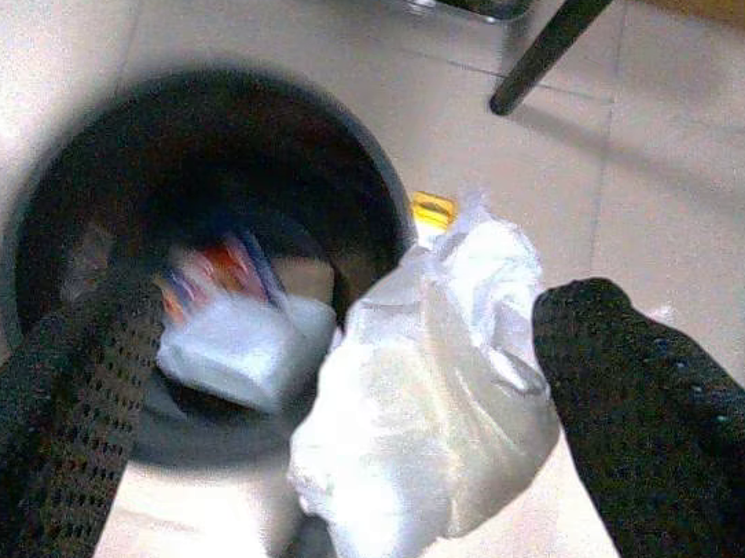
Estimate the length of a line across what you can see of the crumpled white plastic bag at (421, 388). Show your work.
Actual size: about 4.8 cm
Endpoints: (349, 314), (522, 491)
Size in pixels = sqrt((522 - 349)^2 + (491 - 314)^2) = 248 px
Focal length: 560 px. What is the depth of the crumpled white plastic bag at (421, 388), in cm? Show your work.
Distance from the camera = focal length * actual size / size in pixels = 560 * 4.8 / 248 = 10.8 cm
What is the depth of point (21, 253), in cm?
34.8
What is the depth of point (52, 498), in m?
0.065
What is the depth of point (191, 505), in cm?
57.2
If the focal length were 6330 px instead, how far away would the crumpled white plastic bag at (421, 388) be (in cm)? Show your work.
Distance from the camera = focal length * actual size / size in pixels = 6330 * 4.8 / 248 = 122.5 cm
